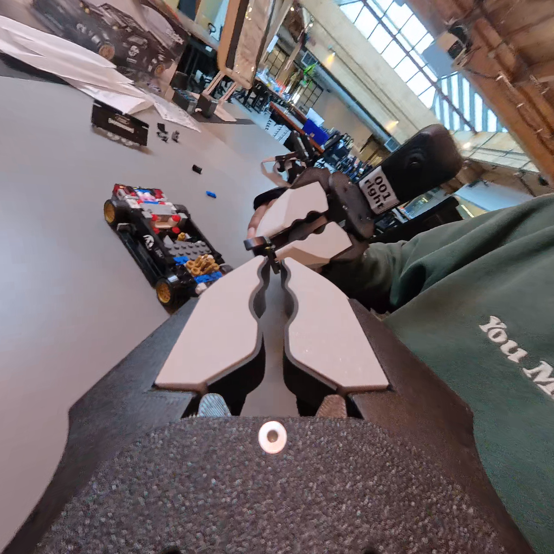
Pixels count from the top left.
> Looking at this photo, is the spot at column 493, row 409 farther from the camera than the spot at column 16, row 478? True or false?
true
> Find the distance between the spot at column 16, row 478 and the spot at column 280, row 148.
approx. 165.9cm
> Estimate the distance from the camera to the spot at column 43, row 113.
approx. 26.7cm
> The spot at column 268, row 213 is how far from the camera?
approx. 16.3cm
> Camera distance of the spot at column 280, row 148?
approx. 148.2cm
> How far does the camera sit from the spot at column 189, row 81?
approx. 363.0cm
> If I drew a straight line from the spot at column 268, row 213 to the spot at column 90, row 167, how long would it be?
approx. 23.1cm
